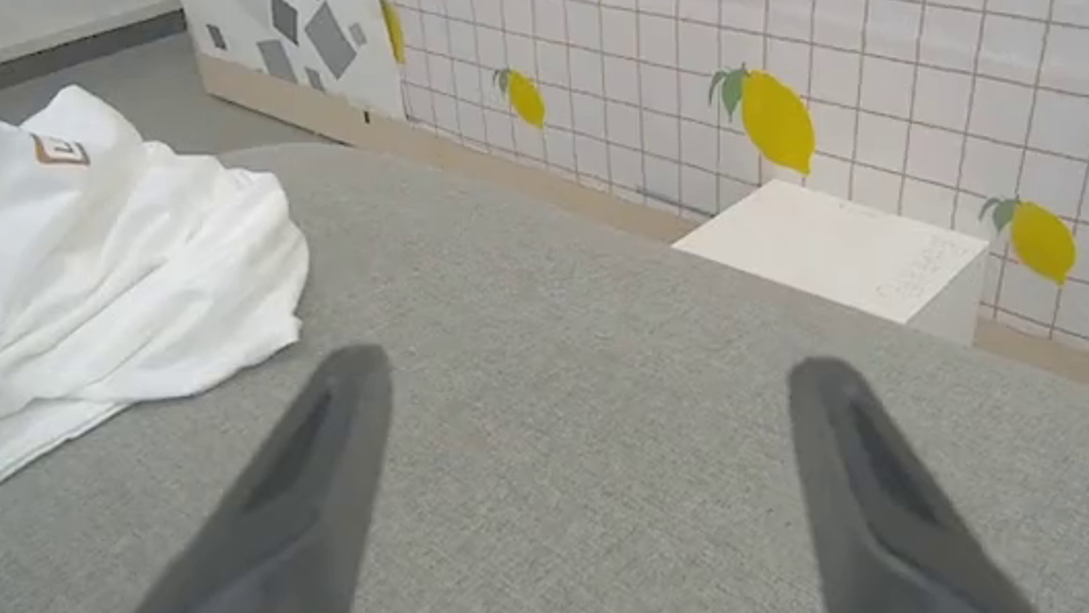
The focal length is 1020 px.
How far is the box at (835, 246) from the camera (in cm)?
88.7
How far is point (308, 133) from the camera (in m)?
1.592
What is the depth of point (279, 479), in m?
0.089
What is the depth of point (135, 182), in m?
0.401
